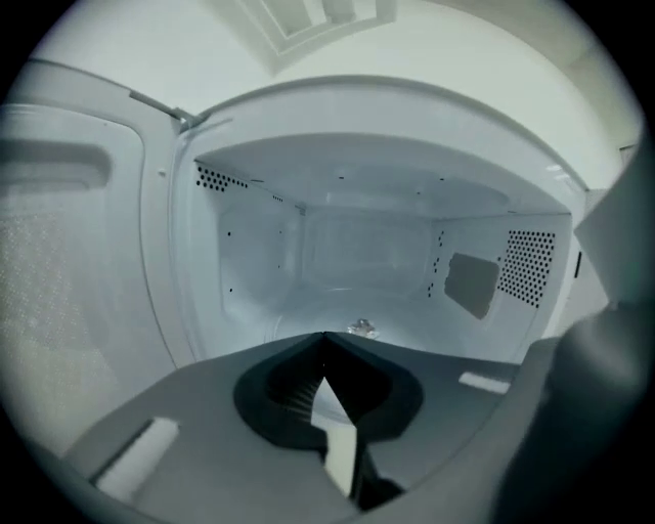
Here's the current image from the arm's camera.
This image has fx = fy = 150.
what's the real distance the spot at (x=349, y=232) to the spot at (x=372, y=277)
A) 18 mm
B) 102 mm
C) 58 mm
D) 33 mm
B) 102 mm
How far does the spot at (x=370, y=250) sit from the spot at (x=413, y=288)?
A) 60 mm
B) 126 mm
C) 29 mm
B) 126 mm
Which object has the greater depth, the spot at (x=297, y=132) or the spot at (x=413, y=288)?
A) the spot at (x=297, y=132)
B) the spot at (x=413, y=288)
B) the spot at (x=413, y=288)
hey which is further back, the spot at (x=204, y=190) or the spot at (x=372, y=277)
A) the spot at (x=204, y=190)
B) the spot at (x=372, y=277)
B) the spot at (x=372, y=277)
For this photo, is the spot at (x=244, y=362) or the spot at (x=349, y=232) closer to the camera?
A) the spot at (x=244, y=362)
B) the spot at (x=349, y=232)
A) the spot at (x=244, y=362)
From the camera, how far is the spot at (x=370, y=250)?
A) 155 mm
B) 1119 mm
C) 579 mm
D) 300 mm
D) 300 mm
